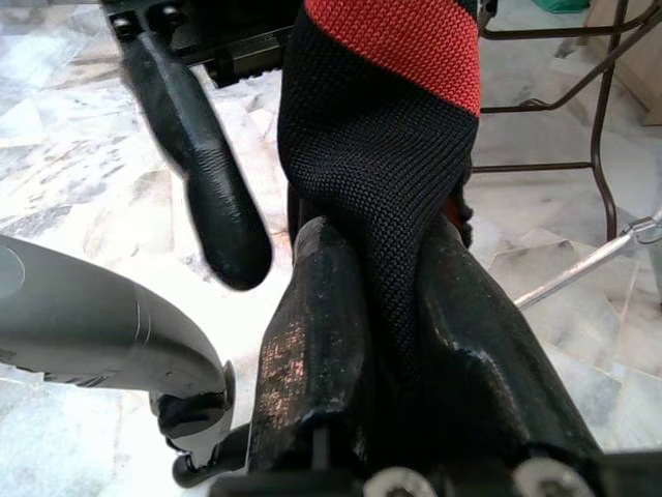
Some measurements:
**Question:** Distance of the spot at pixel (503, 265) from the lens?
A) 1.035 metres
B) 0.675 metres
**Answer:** A

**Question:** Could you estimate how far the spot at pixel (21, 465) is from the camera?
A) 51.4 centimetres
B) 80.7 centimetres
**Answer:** B

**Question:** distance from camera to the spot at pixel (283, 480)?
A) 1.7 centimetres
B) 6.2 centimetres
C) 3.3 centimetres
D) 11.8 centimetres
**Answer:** B

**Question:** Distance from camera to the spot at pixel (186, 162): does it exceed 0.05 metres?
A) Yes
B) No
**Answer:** A

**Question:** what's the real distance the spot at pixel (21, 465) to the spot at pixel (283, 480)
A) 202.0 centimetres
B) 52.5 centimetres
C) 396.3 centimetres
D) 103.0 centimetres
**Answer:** D

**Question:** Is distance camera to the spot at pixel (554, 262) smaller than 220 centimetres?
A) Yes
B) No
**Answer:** A

